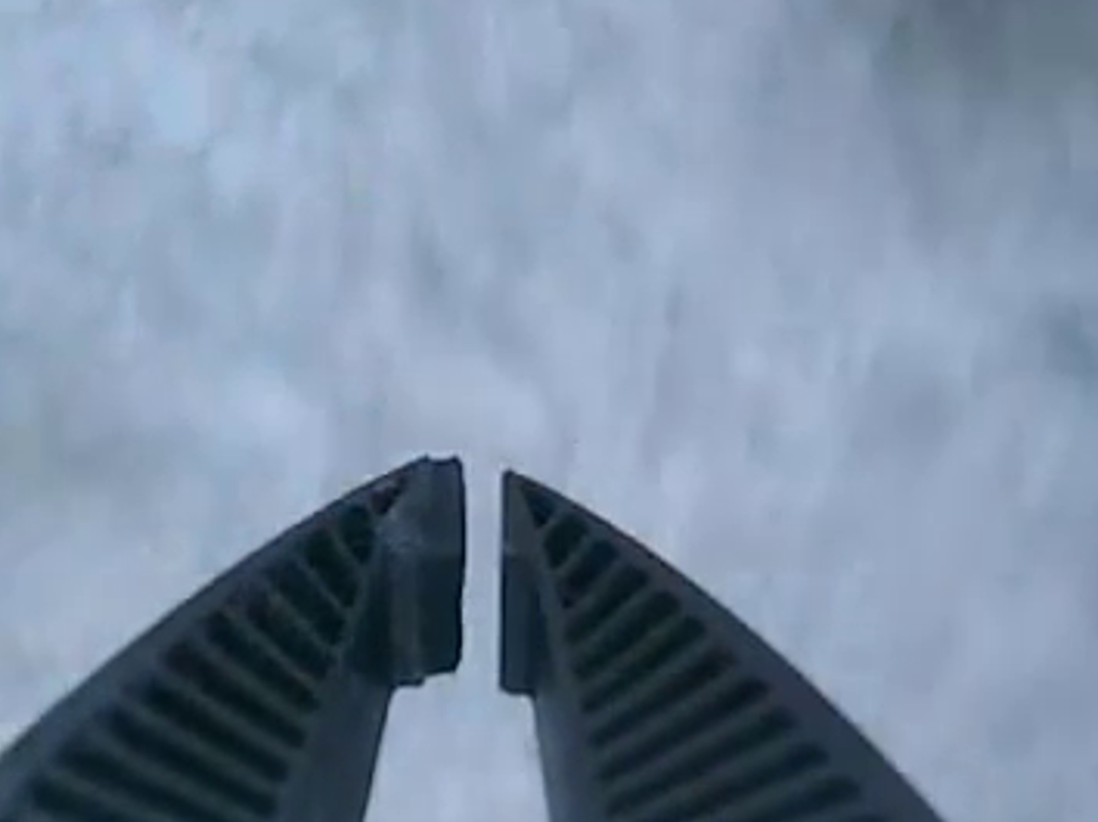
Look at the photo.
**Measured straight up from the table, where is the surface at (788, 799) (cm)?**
13.4 cm.

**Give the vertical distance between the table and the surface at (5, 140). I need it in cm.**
0.0 cm.

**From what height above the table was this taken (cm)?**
21.8 cm.

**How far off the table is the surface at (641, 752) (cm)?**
12.9 cm.

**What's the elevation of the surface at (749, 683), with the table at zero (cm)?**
12.2 cm.

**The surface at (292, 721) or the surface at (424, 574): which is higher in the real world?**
The surface at (292, 721).

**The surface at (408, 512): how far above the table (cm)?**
10.1 cm.

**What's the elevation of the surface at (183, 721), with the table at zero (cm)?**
12.8 cm.

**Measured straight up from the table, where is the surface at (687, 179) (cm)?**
0.0 cm.

